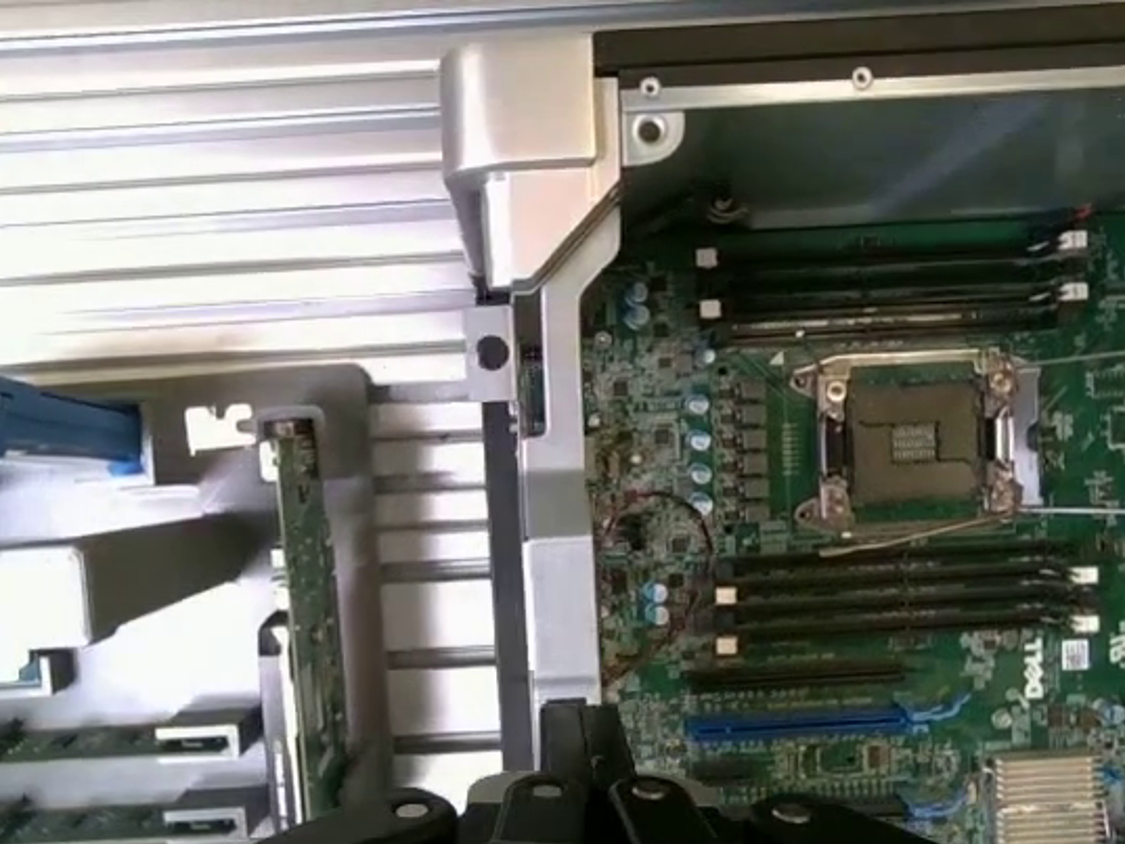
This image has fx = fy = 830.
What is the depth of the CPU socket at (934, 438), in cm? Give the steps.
True span ≈ 7.9 cm
Endpoints: (817, 443), (1012, 436)
Span in the image = √((1012 − 817)² + (443 − 436)²) = 195 px
Depth = focal length × true span ÷ span in the image = 830 × 7.9 ÷ 195 = 33.6 cm
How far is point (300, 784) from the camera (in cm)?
29.3
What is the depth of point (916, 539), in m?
0.345
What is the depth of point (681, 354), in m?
0.343
